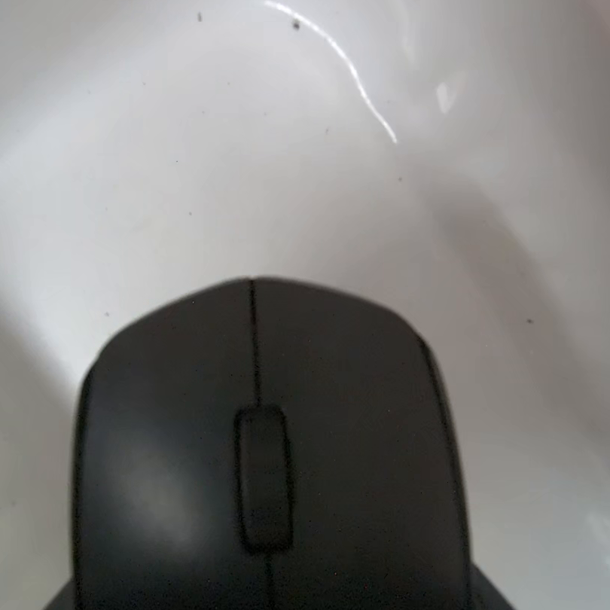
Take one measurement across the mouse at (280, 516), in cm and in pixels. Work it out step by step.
Actual size ≈ 5.5 cm
Edge pixels: (71, 518), (466, 515)
Apparent size = sqrt((466 - 71)^2 + (518 - 515)^2) = 395 px
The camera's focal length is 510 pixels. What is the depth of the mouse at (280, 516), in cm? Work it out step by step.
Distance from the camera = focal length * actual size / apparent size = 510 * 5.5 / 395 = 7.1 cm
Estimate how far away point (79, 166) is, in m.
0.133
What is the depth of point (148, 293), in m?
0.137
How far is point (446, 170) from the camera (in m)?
0.132
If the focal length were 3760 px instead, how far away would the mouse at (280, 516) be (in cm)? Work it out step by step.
Distance from the camera = focal length * actual size / apparent size = 3760 * 5.5 / 395 = 52.4 cm
